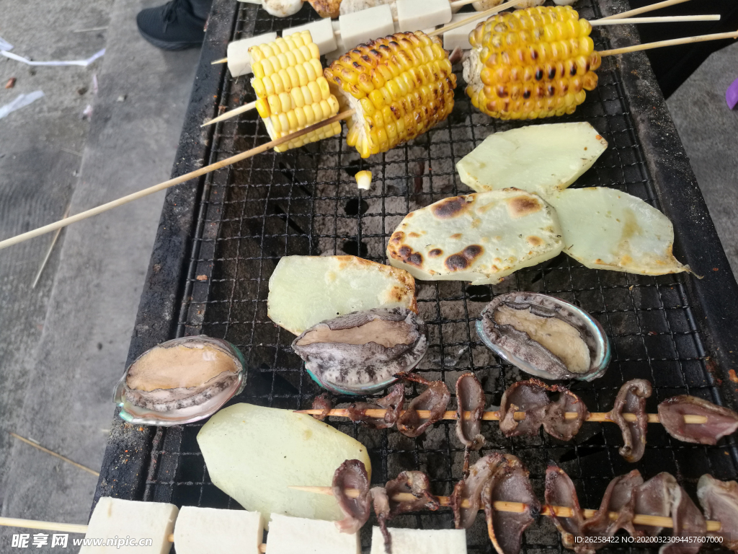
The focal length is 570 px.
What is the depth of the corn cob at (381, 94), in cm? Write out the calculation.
Endpoints: (330, 89), (445, 51)
Actual span ≈ 6.2 cm
Span in pixels = √((445 - 330)² + (89 - 51)²) = 121 px
Depth = focal length · actual span / span in pixels = 570 · 6.2 / 121 = 29.2 cm
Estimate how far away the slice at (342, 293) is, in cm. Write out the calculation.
Endpoints: (267, 298), (415, 283)
Actual span ≈ 6.6 cm
Span in pixels = √((415 - 267)² + (298 - 283)²) = 149 px
Depth = focal length · actual span / span in pixels = 570 · 6.6 / 149 = 25.2 cm
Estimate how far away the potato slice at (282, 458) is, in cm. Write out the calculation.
Endpoints: (196, 438), (341, 511)
Actual span ≈ 6.2 cm
Span in pixels = √((341 - 196)² + (511 - 438)²) = 162 px
Depth = focal length · actual span / span in pixels = 570 · 6.2 / 162 = 21.8 cm
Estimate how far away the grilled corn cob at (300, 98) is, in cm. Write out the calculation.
Endpoints: (276, 38), (311, 141)
Actual span ≈ 5.7 cm
Span in pixels = √((311 - 276)² + (141 - 38)²) = 109 px
Depth = focal length · actual span / span in pixels = 570 · 5.7 / 109 = 29.8 cm
